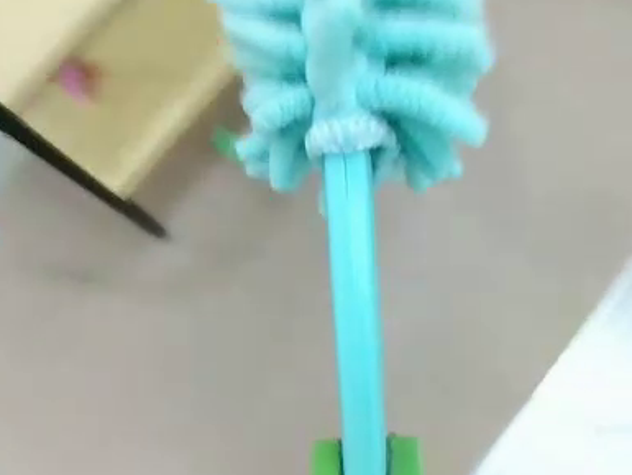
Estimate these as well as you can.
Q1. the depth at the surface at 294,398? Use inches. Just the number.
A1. 22.4

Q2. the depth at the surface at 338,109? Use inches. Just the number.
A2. 5.1

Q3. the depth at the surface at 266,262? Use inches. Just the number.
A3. 23.4

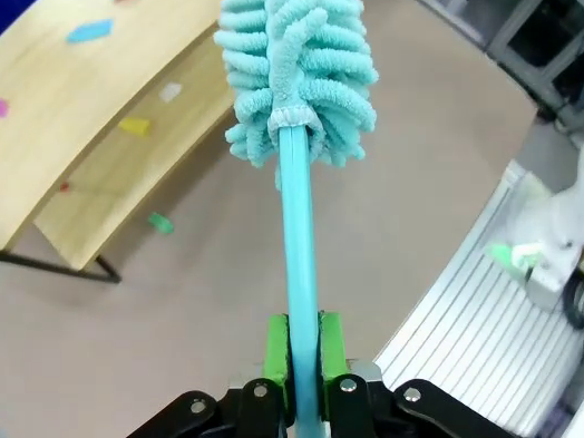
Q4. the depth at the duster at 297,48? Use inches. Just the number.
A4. 5.0

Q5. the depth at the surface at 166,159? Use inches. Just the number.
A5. 19.6

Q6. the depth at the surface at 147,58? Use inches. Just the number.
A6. 12.9

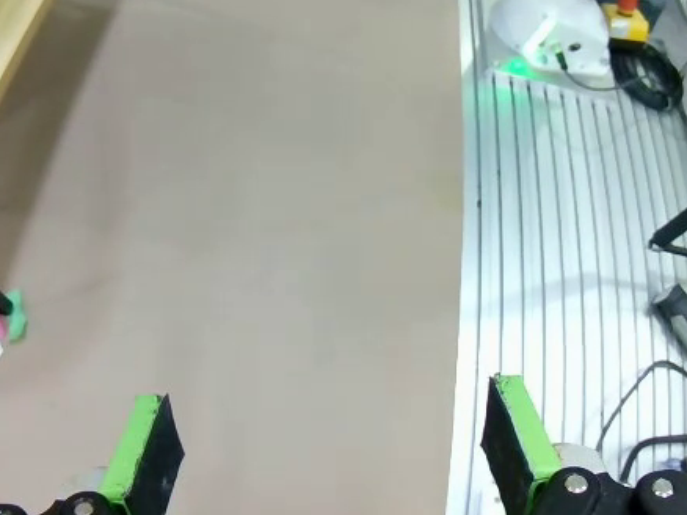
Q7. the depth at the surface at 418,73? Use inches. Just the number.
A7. 24.5

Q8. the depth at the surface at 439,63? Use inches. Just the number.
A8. 25.0

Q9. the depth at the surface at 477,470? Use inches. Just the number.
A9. 23.9

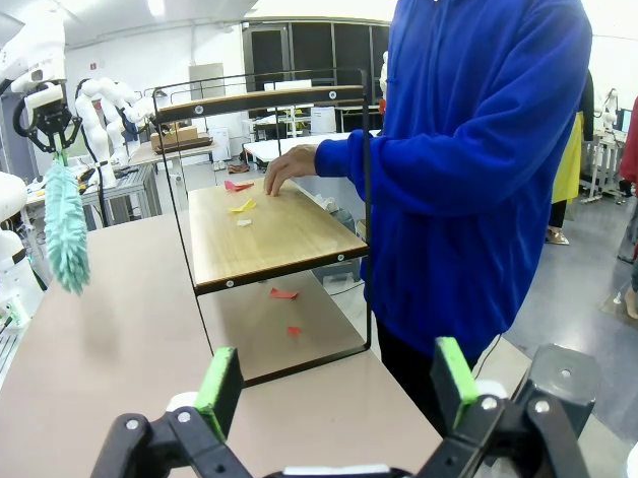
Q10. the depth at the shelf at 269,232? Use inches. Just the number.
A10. 18.9

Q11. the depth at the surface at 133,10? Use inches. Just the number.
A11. 156.3

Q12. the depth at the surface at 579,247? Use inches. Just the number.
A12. 92.6

